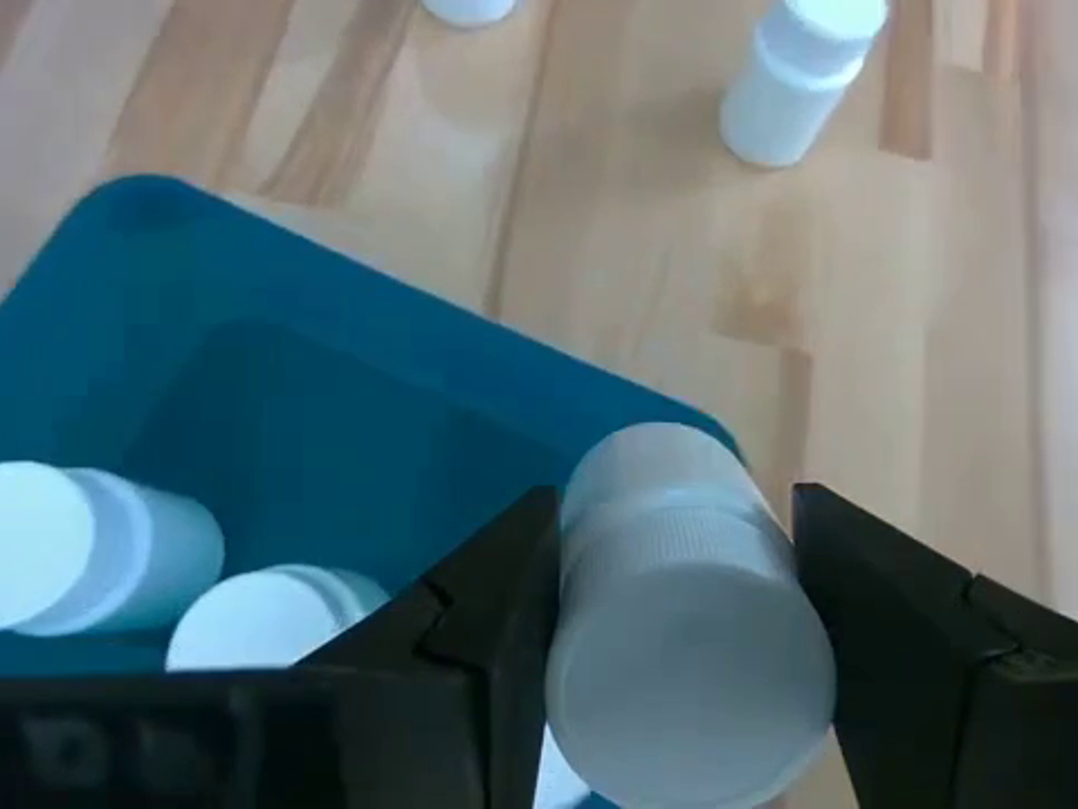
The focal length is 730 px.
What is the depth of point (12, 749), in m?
0.034
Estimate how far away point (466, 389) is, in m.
0.244
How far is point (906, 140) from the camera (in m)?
0.299
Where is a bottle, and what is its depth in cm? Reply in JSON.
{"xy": [683, 630], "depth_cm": 8.2}
